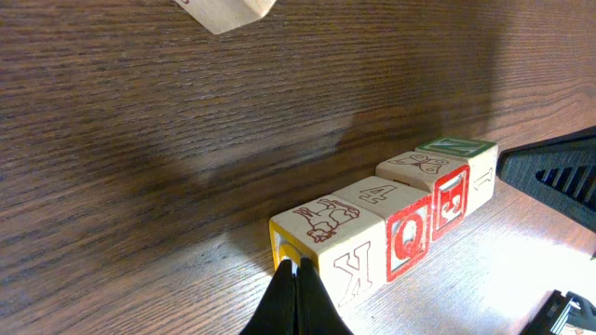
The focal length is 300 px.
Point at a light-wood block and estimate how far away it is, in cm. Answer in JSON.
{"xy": [435, 175], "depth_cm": 12.6}
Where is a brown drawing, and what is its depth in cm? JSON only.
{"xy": [326, 219], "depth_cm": 10.9}
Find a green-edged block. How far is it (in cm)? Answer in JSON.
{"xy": [467, 148], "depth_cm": 15.1}
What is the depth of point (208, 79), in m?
0.091
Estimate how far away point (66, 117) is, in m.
0.073
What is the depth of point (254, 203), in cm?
11.0
